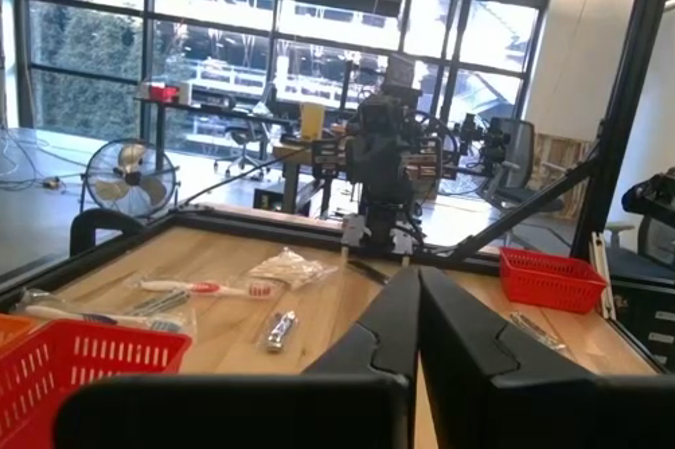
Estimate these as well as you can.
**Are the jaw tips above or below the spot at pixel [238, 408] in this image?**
Above.

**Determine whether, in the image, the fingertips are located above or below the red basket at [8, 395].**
Above.

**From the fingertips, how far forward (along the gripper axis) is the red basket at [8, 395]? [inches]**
5.5 in.

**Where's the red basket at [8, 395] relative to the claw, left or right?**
Left.

